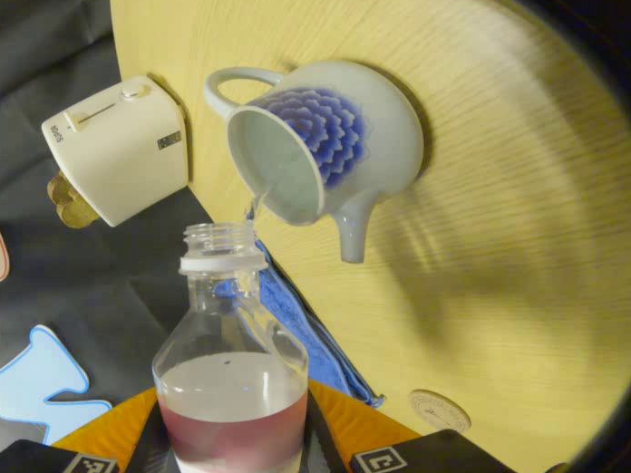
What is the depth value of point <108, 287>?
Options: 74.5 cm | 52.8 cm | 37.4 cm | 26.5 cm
37.4 cm

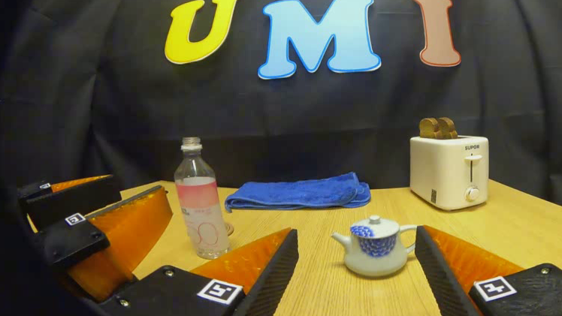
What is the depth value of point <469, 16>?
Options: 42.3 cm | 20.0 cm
42.3 cm

